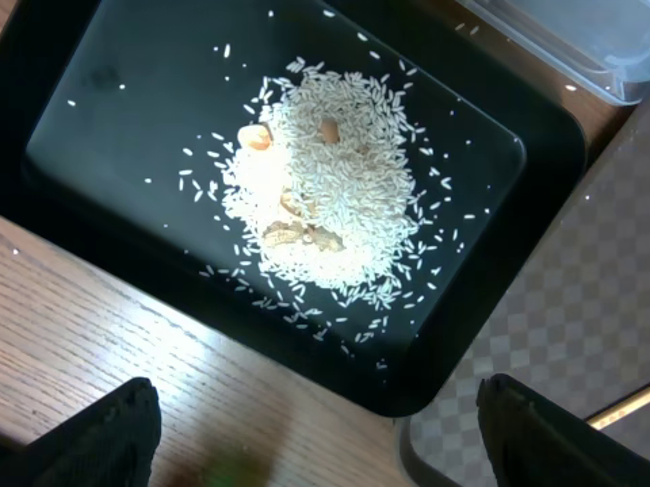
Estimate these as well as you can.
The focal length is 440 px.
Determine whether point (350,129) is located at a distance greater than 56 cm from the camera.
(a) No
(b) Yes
a
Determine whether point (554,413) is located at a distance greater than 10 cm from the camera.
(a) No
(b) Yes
a
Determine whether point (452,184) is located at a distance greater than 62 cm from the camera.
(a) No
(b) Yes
a
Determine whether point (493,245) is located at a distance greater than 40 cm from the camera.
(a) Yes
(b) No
b
